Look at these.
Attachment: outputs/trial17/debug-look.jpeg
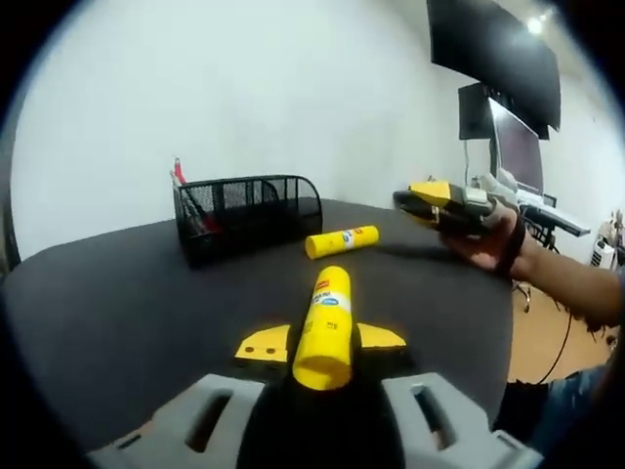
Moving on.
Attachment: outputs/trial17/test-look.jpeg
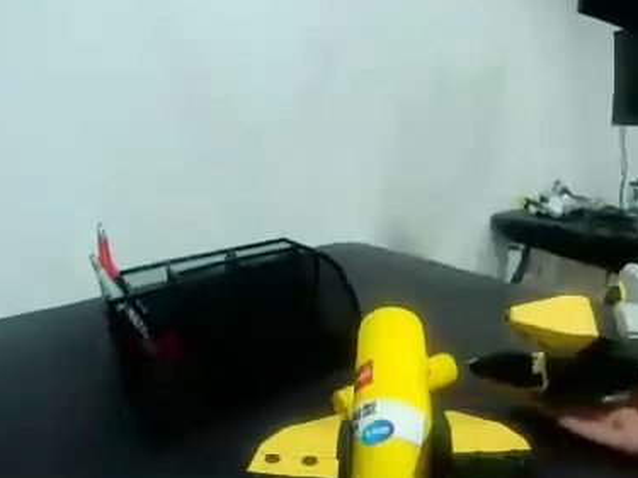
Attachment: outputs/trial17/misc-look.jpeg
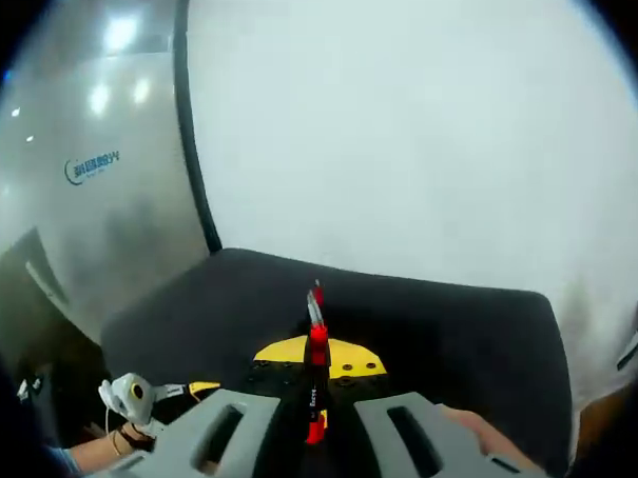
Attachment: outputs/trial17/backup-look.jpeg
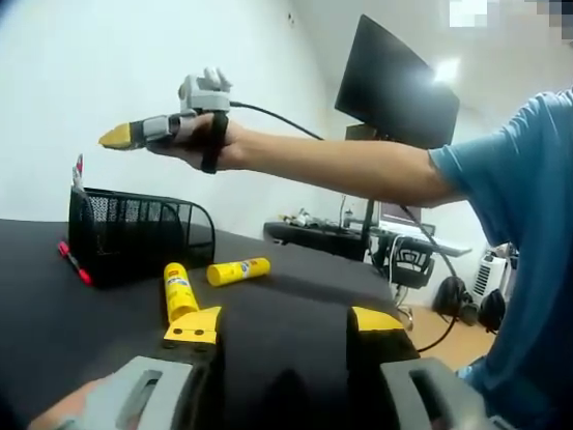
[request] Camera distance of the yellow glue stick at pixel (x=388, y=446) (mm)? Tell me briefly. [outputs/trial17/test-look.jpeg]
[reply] Maybe 95 millimeters.
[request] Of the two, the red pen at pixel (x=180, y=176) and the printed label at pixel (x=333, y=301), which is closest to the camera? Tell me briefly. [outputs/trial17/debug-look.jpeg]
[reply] Closer: the printed label
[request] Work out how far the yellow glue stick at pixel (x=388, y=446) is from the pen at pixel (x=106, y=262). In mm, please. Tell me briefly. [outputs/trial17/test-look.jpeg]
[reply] Close to 300 millimeters.
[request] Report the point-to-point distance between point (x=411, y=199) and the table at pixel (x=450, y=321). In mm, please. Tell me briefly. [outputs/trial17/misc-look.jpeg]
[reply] It comes to 289 millimeters.
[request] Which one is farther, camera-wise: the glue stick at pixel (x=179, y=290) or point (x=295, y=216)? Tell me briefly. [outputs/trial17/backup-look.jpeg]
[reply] Point (x=295, y=216), I'd say.
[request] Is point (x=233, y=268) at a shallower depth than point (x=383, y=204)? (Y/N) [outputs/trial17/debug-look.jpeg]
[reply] Y
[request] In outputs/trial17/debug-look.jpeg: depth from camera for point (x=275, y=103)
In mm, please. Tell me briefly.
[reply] 628 millimeters or so.
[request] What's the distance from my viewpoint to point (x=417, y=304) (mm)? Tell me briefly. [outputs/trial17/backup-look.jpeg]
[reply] It's 2112 millimeters away.
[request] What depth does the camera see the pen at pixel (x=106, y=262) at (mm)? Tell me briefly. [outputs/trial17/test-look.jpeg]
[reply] About 294 millimeters.
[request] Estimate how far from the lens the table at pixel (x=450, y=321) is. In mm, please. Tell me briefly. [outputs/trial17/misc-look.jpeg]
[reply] Around 396 millimeters.
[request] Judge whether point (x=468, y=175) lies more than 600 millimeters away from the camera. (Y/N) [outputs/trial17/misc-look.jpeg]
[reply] N
